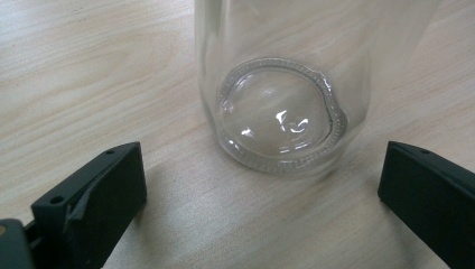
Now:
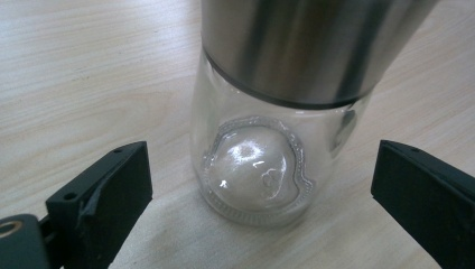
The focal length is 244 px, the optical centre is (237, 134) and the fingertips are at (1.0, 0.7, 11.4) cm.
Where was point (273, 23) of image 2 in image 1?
out of view
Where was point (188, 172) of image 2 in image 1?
[200, 116]
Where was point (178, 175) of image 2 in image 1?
[188, 120]
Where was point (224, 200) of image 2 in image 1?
[242, 146]
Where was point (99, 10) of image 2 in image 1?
out of view
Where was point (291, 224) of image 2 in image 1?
[322, 173]
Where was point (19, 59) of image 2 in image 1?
[11, 3]
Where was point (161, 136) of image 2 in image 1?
[168, 78]
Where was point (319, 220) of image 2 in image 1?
[356, 169]
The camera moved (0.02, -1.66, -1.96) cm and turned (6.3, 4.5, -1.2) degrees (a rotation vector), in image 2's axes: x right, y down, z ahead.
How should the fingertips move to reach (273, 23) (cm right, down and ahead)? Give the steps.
In image 1: out of view, so can't triangulate
Depth by eye ≈ 7.1 cm
Right of the camera = (x - centre x) · depth / focal length = (273 - 237) · 7.1 / 244 = 1.0 cm
Down from the camera = (y - centre y) · depth / focal length = (23 - 134) · 7.1 / 244 = -3.2 cm
Offset = (right, down, depth) - fingertips = (1.0, -3.2, 7.1) - (1.0, 0.7, 11.4) = (0.0, -3.9, -4.3) cm
If I closed now, would that point be between the fingertips? no
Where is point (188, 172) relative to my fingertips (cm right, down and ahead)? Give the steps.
In image 1: (200, 116)
Lens distortion: small
Corrected for the turn = (200, 116) rotated by (-6.3, -4.5, 1.2) degrees = (180, 142)
Shift in y = 142 - 172 = -30 px
Pixels from centre = 142 - 134 = 8 px
Depth = (focal length · move down - pixels from centre · move ahead) / shift = (244 · (-1.66) - 8 · (-1.96)) / (-30) = (-405.04 - (-15.68)) / (-30) = -389.36 / (-30) = 13.0 cm
Right of the camera = (x - centre x) · depth / focal length = (188 - 237) · 13.0 / 244 = -2.6 cm
Down from the camera = (y - centre y) · depth / focal length = (172 - 134) · 13.0 / 244 = 2.0 cm
Offset = (right, down, depth) - fingertips = (-2.6, 2.0, 13.0) - (1.0, 0.7, 11.4) = (-3.6, 1.3, 1.6) cm
If I closed now, would that point be between the fingertips? maybe
